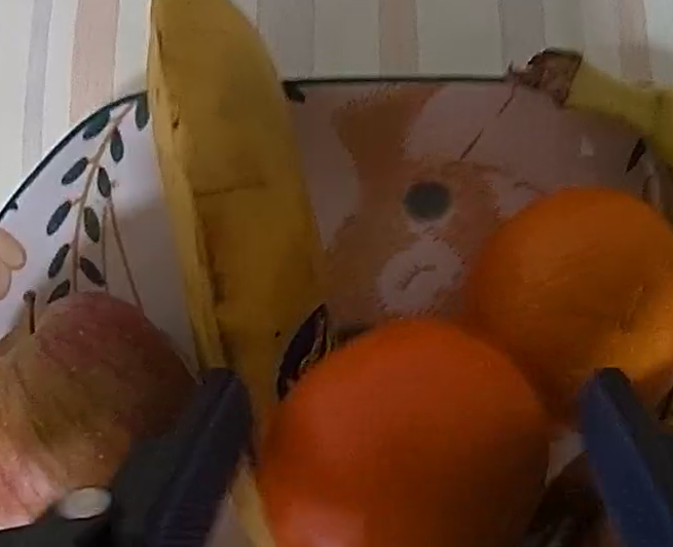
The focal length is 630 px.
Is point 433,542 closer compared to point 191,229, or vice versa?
point 433,542

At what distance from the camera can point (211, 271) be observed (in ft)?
0.443

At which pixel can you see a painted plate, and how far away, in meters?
[78,190], 0.160 meters

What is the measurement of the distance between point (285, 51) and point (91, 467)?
0.130m

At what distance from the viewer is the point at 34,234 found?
159 mm

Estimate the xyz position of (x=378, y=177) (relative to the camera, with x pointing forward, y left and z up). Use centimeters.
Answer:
(17.7, -1.2, 2.7)

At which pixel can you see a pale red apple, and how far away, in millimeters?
(67,407), 116 millimeters

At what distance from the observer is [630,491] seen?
0.277ft

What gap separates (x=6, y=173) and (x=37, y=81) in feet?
0.099

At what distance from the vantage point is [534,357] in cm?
14.0

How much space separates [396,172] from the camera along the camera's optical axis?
177 mm

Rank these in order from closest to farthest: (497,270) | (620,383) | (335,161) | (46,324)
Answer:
(620,383) → (46,324) → (497,270) → (335,161)

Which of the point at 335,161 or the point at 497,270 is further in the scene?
the point at 335,161

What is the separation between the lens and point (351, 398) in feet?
0.360

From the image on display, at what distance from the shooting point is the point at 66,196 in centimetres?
15.9

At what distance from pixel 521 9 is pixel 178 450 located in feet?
0.564

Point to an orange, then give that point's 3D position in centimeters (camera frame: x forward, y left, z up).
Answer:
(593, 285), at (13.6, -5.9, -0.3)

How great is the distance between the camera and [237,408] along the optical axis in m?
0.110

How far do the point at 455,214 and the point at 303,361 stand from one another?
6.8cm

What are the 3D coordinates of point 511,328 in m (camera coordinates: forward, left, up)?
(0.143, -0.040, -0.013)
